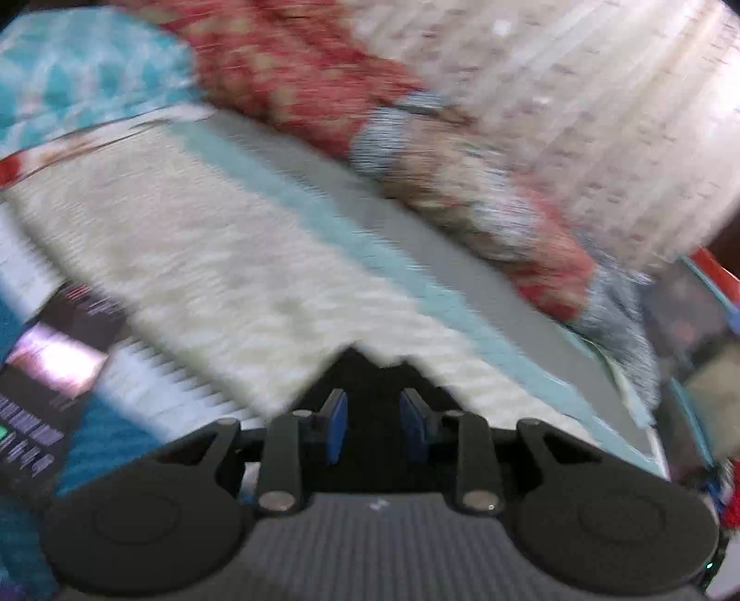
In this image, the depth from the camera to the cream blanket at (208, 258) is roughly 0.262 m.
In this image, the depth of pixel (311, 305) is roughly 0.298 m.
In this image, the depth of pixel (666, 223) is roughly 1.072 m.
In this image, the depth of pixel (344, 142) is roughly 0.542 m.
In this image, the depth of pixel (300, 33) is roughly 0.596 m.
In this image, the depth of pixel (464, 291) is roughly 0.537 m.
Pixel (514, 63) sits 0.894 m from the camera.
